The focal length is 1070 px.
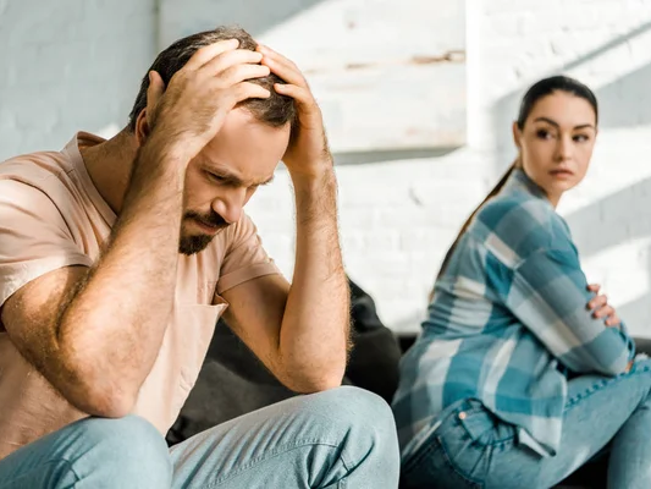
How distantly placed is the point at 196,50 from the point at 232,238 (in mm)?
364

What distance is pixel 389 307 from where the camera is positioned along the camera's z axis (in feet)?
11.5

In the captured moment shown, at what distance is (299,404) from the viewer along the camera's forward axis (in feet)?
4.98

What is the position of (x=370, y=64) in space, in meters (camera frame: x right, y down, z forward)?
(0.15, -0.58, 3.46)

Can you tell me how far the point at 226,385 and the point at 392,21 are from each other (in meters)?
1.44

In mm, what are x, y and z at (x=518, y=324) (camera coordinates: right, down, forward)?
(442, 183, 2453)

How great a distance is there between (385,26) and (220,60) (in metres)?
2.03

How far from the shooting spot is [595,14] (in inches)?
133

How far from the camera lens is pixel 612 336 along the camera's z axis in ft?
7.80

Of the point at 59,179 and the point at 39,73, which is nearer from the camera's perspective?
the point at 59,179

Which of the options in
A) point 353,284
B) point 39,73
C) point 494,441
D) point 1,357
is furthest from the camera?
point 39,73

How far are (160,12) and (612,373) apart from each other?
2.08 meters

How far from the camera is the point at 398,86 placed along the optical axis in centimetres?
343

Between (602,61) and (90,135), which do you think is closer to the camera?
(90,135)

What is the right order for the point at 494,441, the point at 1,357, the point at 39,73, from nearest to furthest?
1. the point at 1,357
2. the point at 494,441
3. the point at 39,73

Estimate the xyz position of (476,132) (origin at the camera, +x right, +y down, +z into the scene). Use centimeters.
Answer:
(49, -36, 345)

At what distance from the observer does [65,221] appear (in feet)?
4.93

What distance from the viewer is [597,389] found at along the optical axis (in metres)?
2.38

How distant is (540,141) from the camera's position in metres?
2.83

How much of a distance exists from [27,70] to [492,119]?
1.67m

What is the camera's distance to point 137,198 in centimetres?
140

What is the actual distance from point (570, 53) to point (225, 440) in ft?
7.40
